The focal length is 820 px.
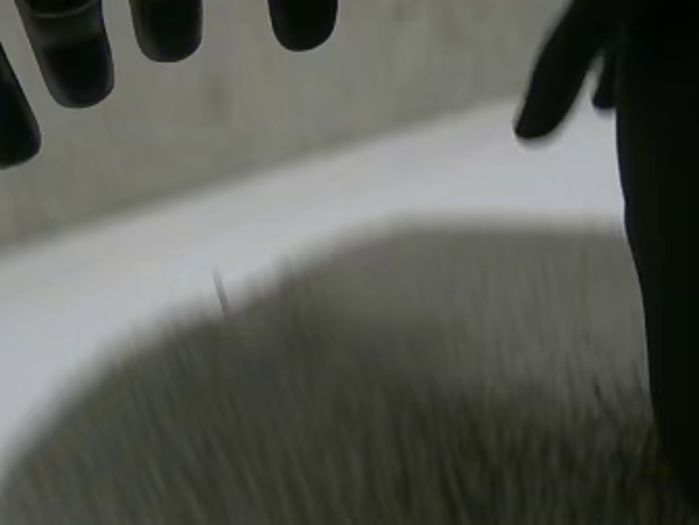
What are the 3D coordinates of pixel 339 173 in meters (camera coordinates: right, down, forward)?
(-0.009, -0.073, 0.695)

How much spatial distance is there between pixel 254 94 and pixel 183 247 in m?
0.202

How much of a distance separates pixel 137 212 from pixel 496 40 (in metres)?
0.413

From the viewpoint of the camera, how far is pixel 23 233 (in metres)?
0.621

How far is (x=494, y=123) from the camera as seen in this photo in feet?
2.548

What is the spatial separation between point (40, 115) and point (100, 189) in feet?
0.231

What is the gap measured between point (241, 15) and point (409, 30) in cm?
17.4

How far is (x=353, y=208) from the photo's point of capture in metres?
0.600

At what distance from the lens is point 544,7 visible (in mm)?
880

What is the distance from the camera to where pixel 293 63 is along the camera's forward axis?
72.8 cm

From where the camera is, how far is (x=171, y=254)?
0.550 meters

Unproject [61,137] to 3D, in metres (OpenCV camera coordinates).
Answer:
(-0.219, -0.093, 0.627)

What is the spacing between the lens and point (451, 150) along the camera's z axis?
28.09 inches

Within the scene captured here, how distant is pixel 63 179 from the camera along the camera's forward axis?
632mm

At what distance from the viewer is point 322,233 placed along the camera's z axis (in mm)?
558

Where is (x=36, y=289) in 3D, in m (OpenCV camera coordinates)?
(-0.202, 0.018, 0.521)

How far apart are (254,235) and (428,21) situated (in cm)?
34.1
